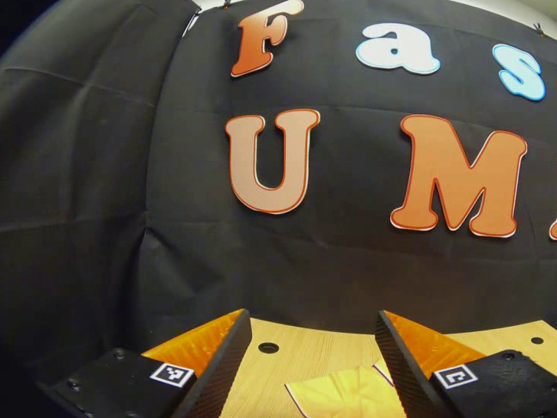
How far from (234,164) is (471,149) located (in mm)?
666

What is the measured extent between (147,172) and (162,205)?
0.137 metres

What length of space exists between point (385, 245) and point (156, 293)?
2.424 ft

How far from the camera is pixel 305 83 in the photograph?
2.037ft

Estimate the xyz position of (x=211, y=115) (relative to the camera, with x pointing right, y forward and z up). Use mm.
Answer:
(-232, 737, 345)

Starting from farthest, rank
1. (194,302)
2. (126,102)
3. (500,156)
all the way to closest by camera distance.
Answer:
(194,302), (126,102), (500,156)

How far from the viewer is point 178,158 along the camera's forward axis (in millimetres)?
726

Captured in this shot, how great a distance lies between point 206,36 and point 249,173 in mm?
680

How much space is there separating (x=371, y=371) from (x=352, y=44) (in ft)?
3.337

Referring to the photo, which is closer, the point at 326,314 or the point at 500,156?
the point at 500,156

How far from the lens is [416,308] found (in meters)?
0.565

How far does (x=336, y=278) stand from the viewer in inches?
25.30

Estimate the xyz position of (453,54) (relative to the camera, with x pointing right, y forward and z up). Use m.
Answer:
(0.470, 0.423, 0.512)

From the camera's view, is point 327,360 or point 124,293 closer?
point 327,360

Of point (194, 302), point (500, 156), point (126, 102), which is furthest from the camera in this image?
point (194, 302)

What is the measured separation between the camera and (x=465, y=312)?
51.1 cm

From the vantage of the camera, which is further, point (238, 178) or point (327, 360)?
point (238, 178)

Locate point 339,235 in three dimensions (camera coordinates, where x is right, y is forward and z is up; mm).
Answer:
(160, 628, -79)

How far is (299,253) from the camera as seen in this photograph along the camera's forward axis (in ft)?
2.210

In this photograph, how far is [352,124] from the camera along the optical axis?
0.578 meters

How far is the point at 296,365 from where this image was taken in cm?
49.7

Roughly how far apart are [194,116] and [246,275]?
1.976 ft

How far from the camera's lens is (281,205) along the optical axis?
0.680 metres
